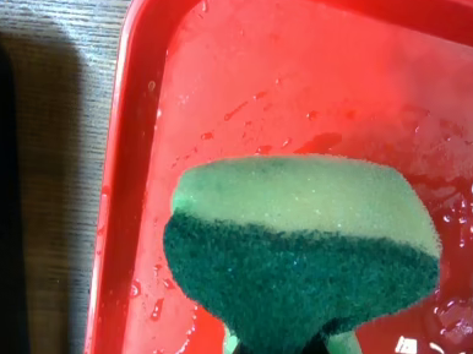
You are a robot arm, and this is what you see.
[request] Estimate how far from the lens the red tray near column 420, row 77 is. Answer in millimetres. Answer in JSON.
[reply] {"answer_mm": 161}
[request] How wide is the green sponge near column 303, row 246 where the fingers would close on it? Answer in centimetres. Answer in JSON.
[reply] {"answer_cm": 5.1}
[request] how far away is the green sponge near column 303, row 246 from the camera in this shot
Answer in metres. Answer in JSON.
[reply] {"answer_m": 0.071}
